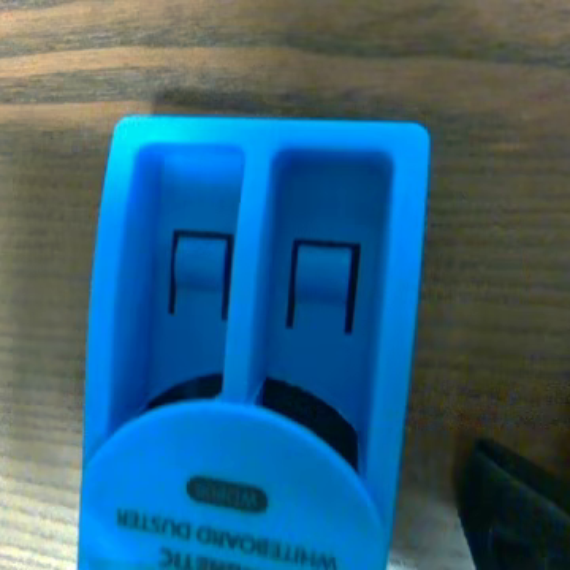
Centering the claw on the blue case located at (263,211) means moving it 1 cm to the right and 5 cm up.
